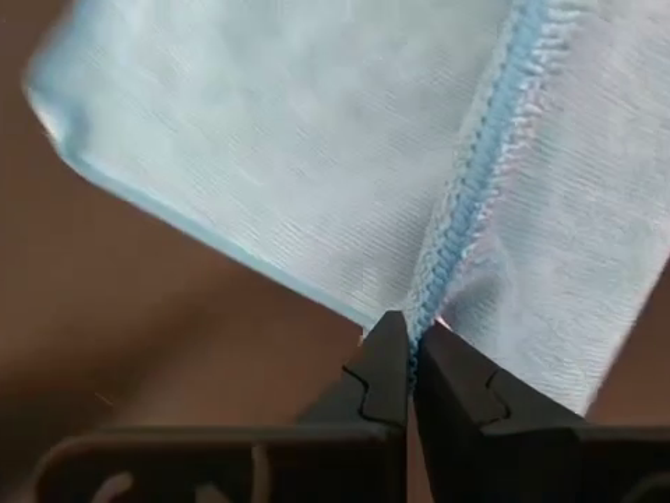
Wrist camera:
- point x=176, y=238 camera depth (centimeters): 19.0
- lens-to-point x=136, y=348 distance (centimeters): 20.2
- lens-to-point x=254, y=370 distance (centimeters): 19.7
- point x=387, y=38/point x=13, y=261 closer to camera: point x=387, y=38
